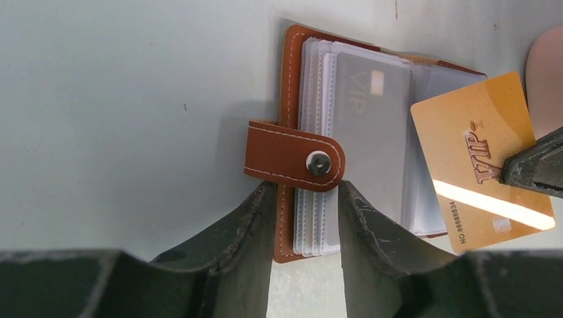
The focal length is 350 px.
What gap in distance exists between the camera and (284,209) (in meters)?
0.150

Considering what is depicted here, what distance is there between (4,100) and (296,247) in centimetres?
11.1

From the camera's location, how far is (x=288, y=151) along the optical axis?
0.134 m

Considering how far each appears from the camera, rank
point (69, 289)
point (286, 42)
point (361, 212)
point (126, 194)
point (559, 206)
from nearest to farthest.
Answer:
point (69, 289) < point (361, 212) < point (126, 194) < point (286, 42) < point (559, 206)

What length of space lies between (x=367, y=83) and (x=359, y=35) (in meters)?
0.031

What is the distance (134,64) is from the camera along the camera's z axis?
123mm

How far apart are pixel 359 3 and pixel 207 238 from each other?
141 mm

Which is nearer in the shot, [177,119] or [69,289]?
[69,289]

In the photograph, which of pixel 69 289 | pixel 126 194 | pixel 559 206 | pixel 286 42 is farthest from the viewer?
pixel 559 206

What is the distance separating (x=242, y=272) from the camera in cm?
7.5

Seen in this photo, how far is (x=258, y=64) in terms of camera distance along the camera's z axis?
147 millimetres

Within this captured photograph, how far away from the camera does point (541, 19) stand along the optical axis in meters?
0.271

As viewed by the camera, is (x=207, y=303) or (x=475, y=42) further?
(x=475, y=42)

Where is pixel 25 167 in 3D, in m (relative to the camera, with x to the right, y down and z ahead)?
(-0.077, 0.003, 0.111)

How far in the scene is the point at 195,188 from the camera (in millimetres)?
138

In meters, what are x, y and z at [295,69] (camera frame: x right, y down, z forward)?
(0.006, -0.038, 0.148)

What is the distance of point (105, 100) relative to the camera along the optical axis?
0.394 feet

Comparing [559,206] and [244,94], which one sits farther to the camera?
[559,206]

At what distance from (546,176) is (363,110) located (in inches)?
3.80

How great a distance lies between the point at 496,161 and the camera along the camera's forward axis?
17.1 cm

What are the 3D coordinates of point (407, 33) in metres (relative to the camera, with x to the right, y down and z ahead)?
(0.071, -0.071, 0.191)

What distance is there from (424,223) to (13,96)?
18.5 cm

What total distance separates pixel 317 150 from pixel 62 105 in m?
0.085
